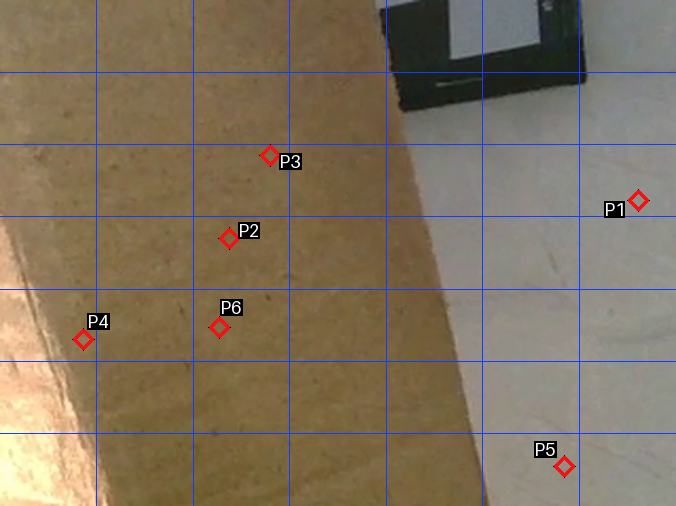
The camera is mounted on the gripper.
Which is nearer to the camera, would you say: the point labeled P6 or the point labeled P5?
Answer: point labeled P6
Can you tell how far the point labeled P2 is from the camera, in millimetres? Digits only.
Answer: 86
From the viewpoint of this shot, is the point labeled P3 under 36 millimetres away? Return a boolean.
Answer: False
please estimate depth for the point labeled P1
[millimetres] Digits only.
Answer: 409
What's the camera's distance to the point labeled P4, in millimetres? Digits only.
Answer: 76
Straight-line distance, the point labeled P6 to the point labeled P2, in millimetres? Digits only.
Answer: 9
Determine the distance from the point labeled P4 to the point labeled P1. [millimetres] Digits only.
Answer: 371
